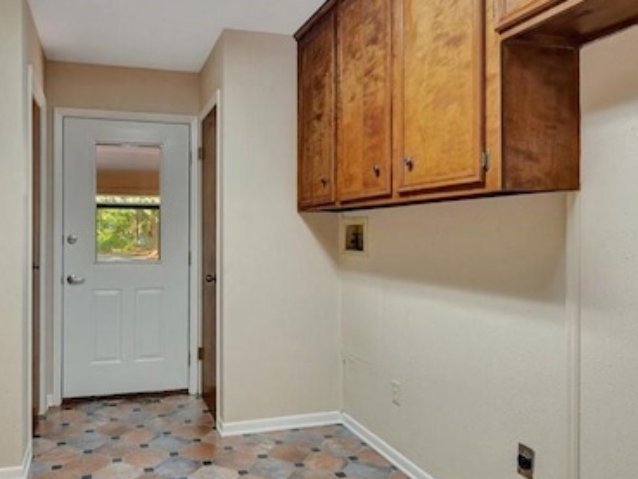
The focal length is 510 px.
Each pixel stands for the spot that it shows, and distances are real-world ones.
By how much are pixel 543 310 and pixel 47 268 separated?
9.44ft

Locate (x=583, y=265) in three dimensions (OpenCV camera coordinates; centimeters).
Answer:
(80, 8, 176)

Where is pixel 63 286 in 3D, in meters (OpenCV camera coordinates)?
(-1.79, 0.32, 3.26)

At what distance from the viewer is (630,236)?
1.63 metres

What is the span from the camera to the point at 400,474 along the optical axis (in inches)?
103

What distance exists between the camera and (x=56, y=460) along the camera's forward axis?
246 cm

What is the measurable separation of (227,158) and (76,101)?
127 centimetres

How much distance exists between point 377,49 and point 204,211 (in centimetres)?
173

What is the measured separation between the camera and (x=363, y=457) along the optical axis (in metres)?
2.80

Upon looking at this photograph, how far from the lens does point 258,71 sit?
3.00 m

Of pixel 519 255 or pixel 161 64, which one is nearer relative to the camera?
pixel 519 255

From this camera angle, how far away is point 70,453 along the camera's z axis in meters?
2.55

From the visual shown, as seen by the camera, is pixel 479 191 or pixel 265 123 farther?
pixel 265 123

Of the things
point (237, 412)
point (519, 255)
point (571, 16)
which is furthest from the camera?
point (237, 412)

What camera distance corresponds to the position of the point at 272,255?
3.05 metres

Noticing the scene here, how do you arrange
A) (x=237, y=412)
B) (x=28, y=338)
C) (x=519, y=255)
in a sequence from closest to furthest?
(x=519, y=255) → (x=28, y=338) → (x=237, y=412)

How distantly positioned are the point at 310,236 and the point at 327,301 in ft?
1.39

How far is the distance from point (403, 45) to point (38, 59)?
2144 millimetres

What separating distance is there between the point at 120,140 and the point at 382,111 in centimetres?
202

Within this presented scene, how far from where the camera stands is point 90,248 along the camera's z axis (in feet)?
11.0

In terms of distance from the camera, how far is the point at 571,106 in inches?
69.5

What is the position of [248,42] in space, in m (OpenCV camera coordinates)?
(-0.44, -1.18, 2.96)
